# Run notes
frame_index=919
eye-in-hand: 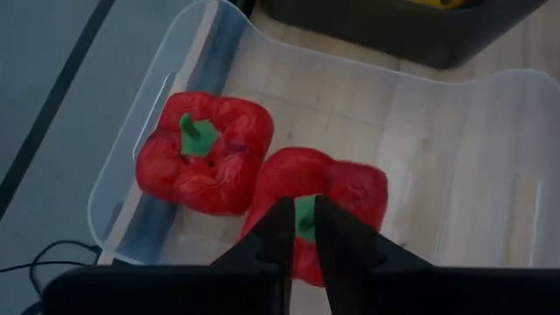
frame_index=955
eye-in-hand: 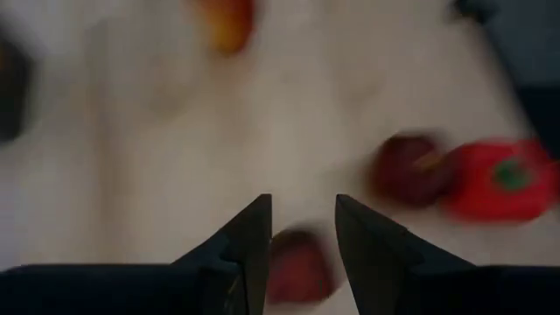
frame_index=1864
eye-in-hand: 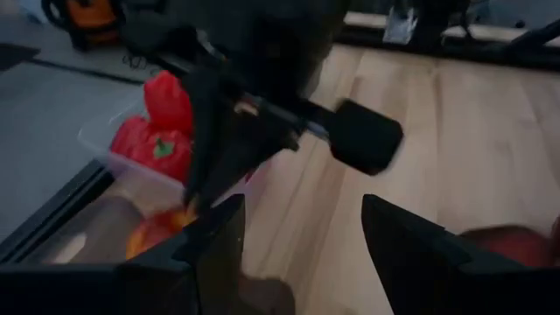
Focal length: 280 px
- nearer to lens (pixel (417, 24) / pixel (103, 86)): Pixel (417, 24)
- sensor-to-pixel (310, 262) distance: 27.9 centimeters
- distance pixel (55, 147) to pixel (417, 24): 185.6 centimeters
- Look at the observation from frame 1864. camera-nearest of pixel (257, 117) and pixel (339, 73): Pixel (257, 117)
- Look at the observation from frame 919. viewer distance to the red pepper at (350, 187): 11.2 centimeters
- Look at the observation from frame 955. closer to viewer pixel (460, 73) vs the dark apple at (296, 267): The dark apple at (296, 267)
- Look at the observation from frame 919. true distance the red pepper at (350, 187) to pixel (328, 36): 14.1 centimeters
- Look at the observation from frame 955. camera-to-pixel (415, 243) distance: 6.8 centimeters
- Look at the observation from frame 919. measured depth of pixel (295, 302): 16.9 centimeters
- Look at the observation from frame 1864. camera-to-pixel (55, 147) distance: 157.3 centimeters
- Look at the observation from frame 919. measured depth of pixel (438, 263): 16.8 centimeters
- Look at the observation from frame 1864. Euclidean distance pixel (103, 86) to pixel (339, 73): 203.5 centimeters
